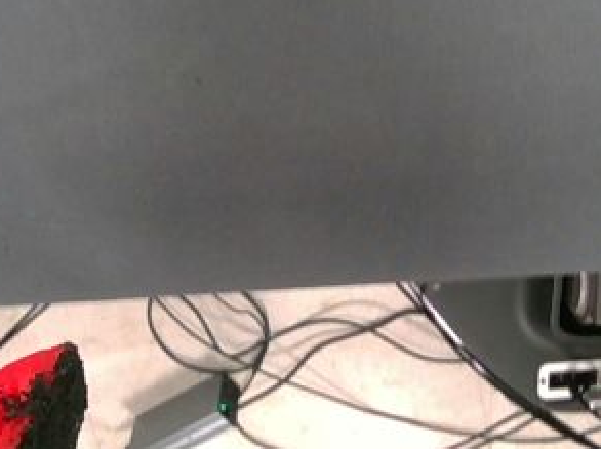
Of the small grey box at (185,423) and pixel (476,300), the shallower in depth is pixel (476,300).
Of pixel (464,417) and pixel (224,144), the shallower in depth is pixel (224,144).
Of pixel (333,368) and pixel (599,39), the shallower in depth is pixel (599,39).
